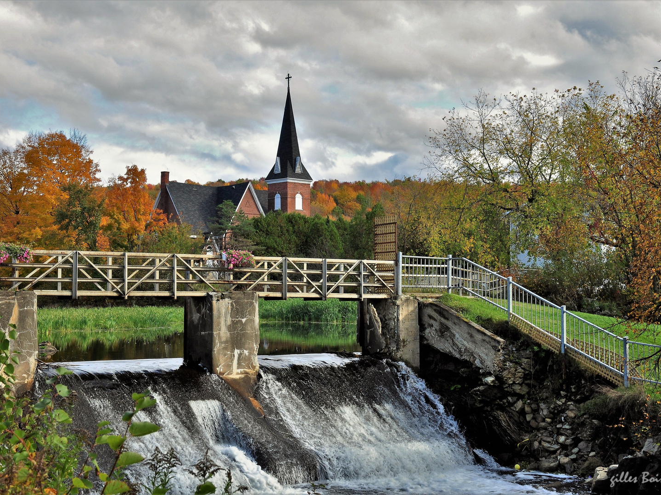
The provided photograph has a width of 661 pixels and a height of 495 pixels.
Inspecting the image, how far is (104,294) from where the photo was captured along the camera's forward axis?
46.3ft

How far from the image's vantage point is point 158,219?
44539mm

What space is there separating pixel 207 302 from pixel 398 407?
17.6 ft

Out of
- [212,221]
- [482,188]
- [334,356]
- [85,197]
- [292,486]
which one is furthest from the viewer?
[212,221]

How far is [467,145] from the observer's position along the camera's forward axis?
83.2 ft

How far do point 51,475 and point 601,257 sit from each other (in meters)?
21.8

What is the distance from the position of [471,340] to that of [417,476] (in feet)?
15.1

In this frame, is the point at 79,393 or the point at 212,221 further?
the point at 212,221

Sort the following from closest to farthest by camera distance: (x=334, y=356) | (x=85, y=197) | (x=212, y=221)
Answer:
(x=334, y=356)
(x=85, y=197)
(x=212, y=221)

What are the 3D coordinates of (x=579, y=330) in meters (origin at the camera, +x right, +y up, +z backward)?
(6.00, -2.00, -15.15)

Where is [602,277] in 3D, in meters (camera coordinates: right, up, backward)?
(9.62, -1.08, -22.19)

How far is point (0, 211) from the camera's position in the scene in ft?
102

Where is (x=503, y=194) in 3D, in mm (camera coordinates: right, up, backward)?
(6747, 2071, -24431)

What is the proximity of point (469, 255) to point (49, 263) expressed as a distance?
16885 millimetres

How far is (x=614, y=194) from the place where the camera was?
14557mm

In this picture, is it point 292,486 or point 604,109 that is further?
point 604,109

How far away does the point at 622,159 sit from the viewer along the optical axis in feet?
40.8

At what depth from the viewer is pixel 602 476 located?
11.2 metres

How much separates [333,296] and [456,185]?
1052 centimetres

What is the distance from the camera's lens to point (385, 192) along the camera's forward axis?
223ft

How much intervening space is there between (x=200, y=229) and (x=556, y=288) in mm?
35987

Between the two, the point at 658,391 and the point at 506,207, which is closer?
the point at 658,391

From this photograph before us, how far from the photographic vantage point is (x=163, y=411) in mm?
12581
